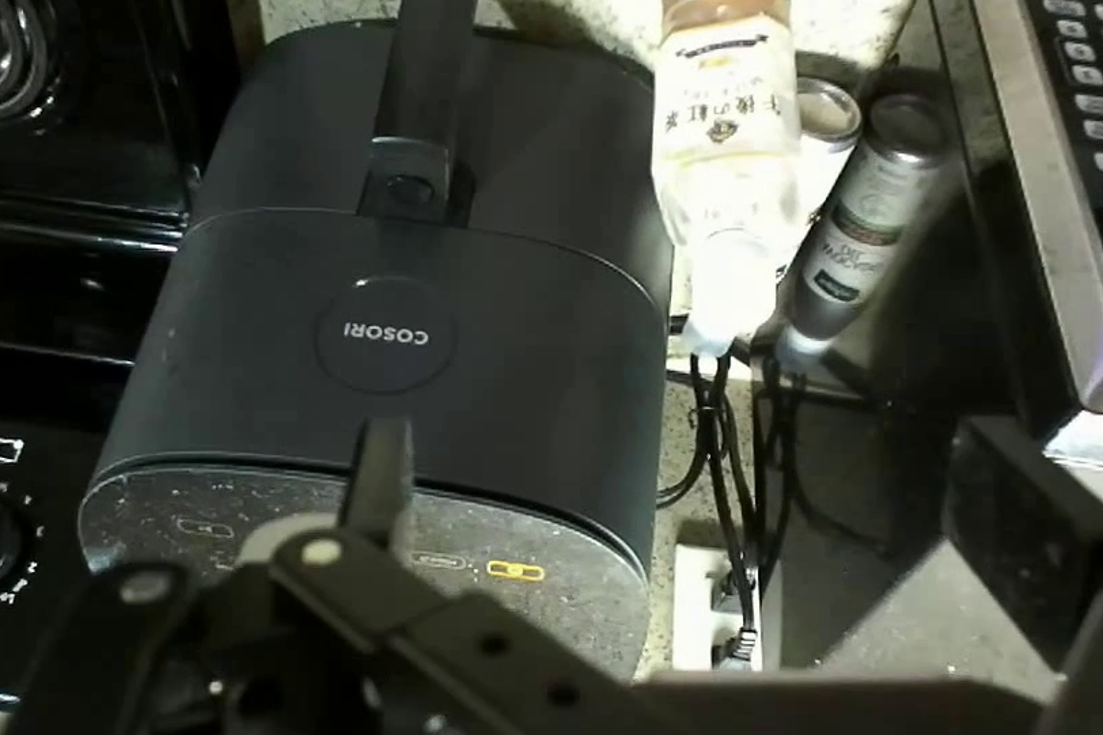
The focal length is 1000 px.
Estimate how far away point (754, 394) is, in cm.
72.5
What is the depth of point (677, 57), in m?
0.433
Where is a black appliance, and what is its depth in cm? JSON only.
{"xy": [417, 279], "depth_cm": 42.9}
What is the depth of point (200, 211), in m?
0.481
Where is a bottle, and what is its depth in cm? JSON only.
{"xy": [726, 147], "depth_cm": 39.1}
